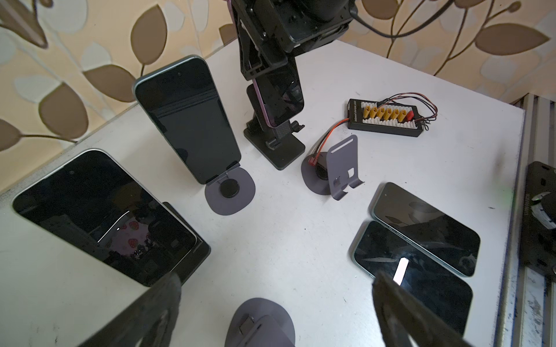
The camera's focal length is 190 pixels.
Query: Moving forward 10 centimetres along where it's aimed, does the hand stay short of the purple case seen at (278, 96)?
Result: Yep
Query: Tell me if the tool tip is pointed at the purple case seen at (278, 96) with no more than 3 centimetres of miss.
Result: Nope
